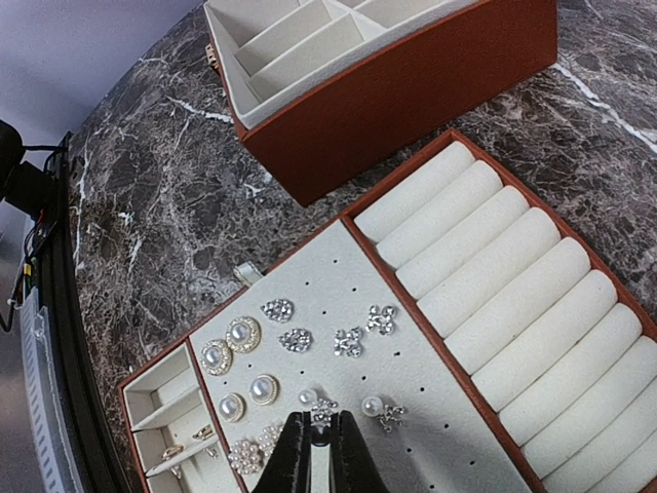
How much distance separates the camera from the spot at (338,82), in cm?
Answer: 13.0 centimetres
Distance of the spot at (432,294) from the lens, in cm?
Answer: 11.4 centimetres
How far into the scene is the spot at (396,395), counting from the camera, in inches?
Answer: 4.1 inches
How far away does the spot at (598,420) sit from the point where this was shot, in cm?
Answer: 7.4 centimetres
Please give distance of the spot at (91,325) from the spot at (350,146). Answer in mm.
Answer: 234 millimetres
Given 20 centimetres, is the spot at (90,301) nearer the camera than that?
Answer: Nope
